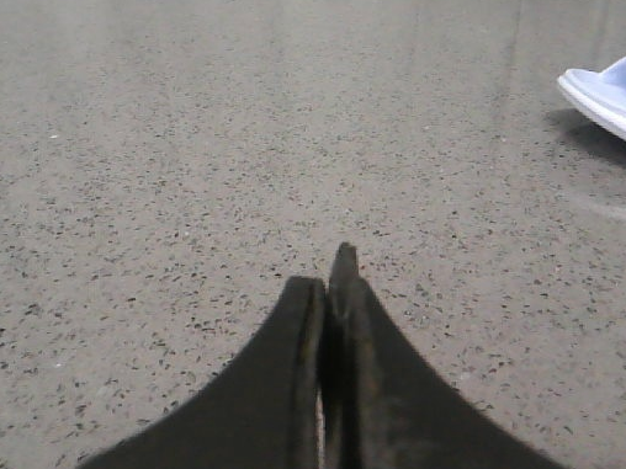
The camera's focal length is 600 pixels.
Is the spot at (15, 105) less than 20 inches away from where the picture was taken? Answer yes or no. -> yes
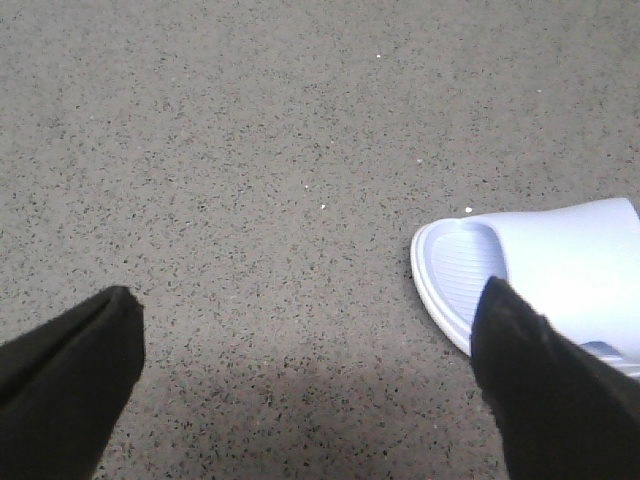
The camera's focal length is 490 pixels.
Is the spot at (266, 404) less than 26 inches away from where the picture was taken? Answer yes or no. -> yes
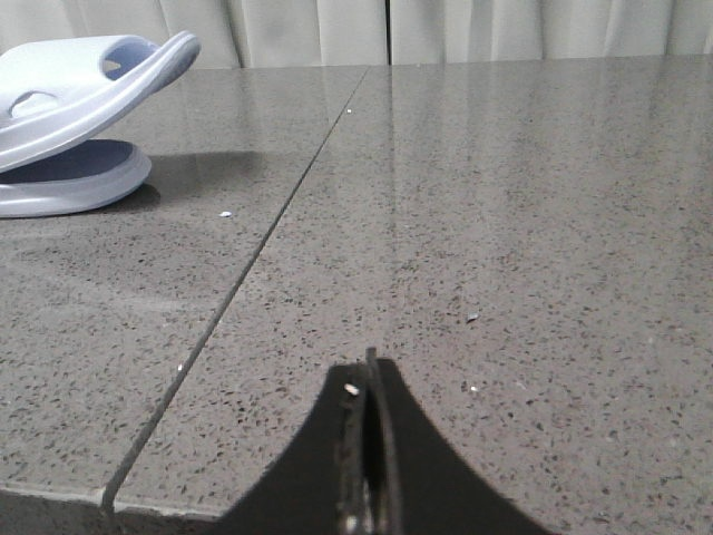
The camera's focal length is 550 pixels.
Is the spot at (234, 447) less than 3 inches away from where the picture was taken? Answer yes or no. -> no
